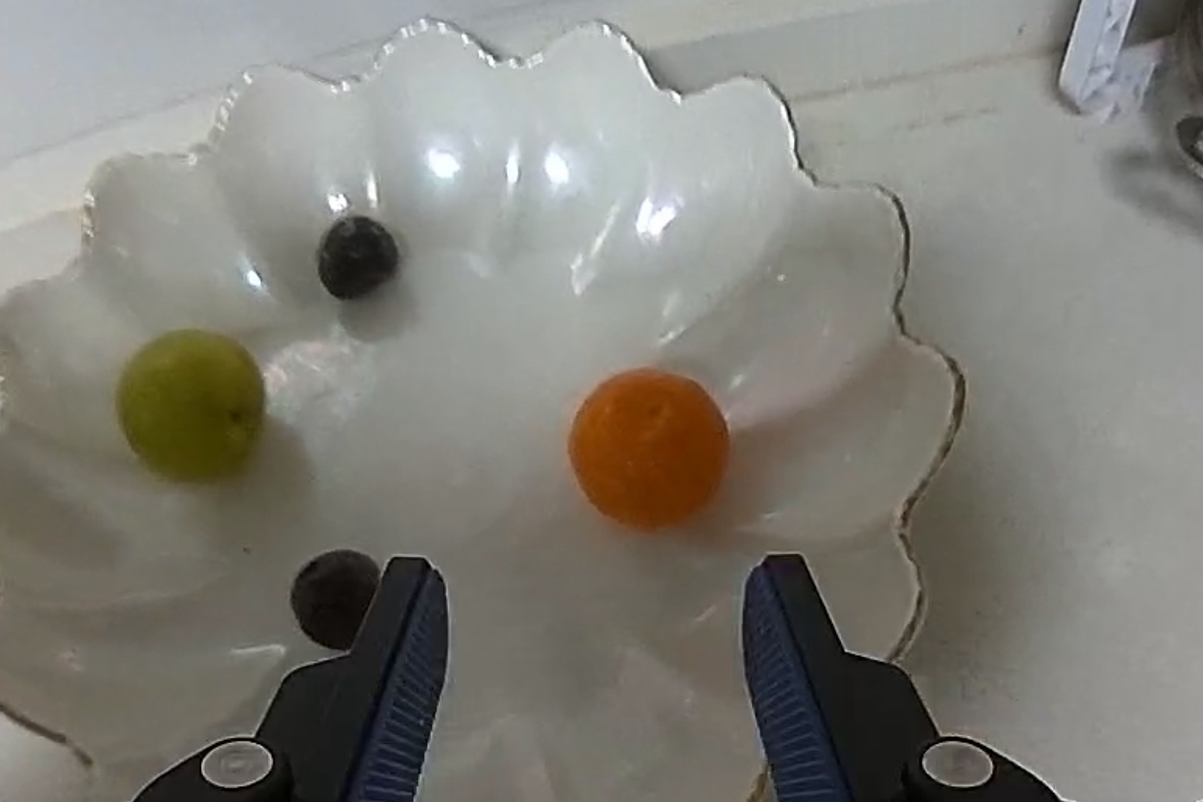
[request] To get the blueberry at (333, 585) more centred, should the arm rotate the camera a bit left?
[reply] yes
[request] In a copy of this image mirrored left-to-right, is the blueberry to the left or right of the orange fruit at (645, 445)?
[reply] right
